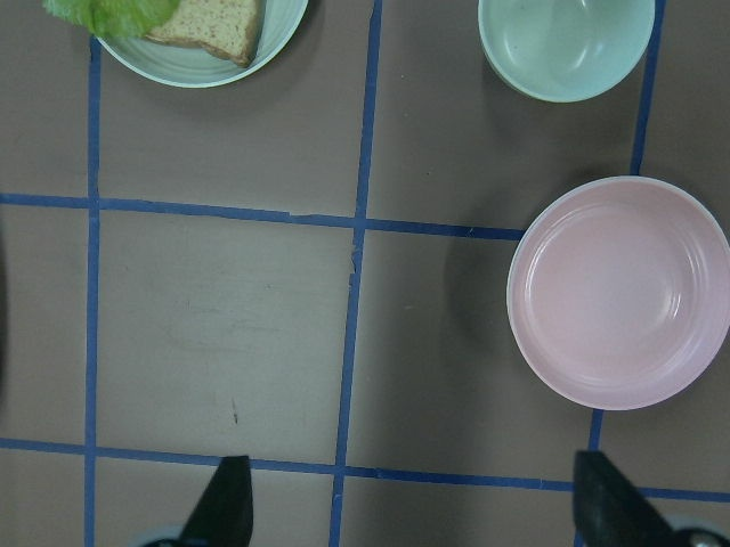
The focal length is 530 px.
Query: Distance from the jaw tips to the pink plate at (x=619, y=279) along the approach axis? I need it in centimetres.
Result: 33.2 cm.
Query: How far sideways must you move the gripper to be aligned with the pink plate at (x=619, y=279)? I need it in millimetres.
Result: 216 mm right.
